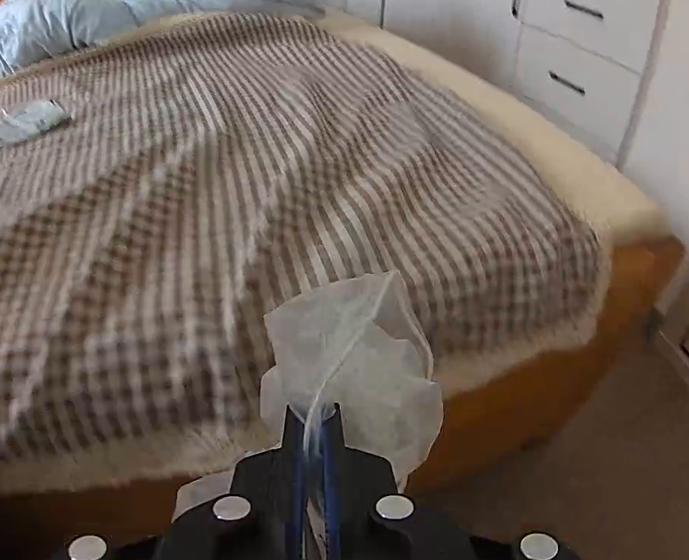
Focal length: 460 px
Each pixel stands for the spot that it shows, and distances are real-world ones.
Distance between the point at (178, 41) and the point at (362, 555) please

about 89.3 centimetres

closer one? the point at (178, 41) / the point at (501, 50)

the point at (178, 41)

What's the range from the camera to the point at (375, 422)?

about 12.1 centimetres

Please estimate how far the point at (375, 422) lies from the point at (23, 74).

about 92.9 centimetres

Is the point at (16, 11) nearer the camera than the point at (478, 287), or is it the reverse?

the point at (478, 287)

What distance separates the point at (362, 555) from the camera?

about 6.8 centimetres

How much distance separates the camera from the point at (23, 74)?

about 66.4 centimetres

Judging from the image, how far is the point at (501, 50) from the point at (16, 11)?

about 125.5 centimetres

